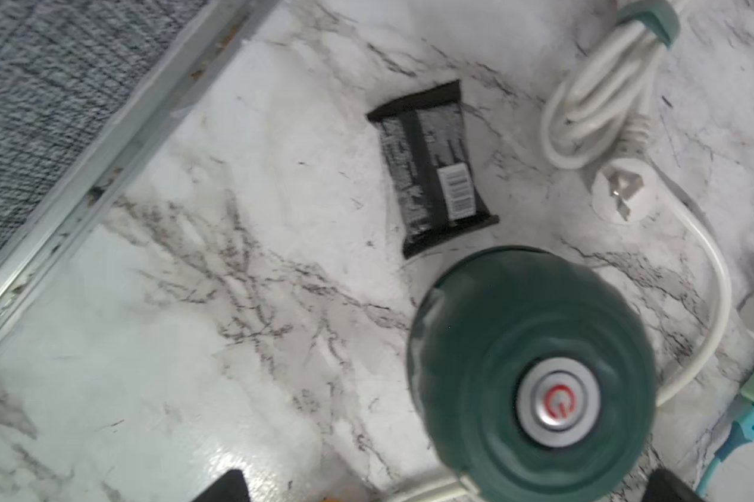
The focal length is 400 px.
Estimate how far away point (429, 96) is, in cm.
20.7
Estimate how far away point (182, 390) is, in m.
0.21
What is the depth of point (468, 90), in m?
0.22
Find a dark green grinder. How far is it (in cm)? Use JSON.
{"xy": [531, 382], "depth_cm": 11.8}
